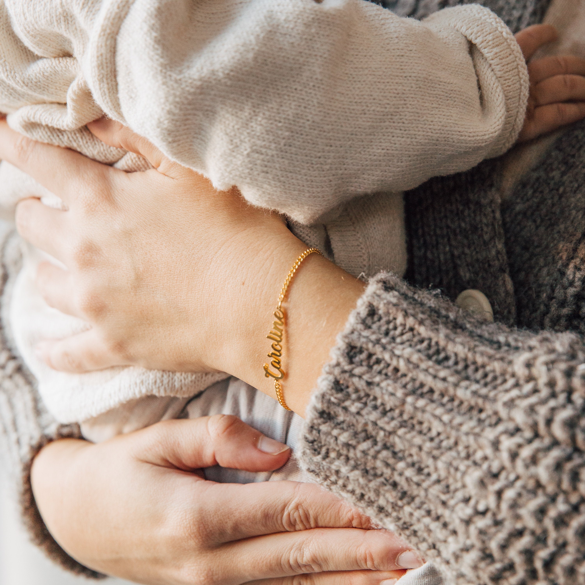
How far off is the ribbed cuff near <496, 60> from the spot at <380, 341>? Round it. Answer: about 12 cm
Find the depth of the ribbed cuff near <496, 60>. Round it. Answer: about 27 cm
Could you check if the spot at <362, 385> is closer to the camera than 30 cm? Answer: yes
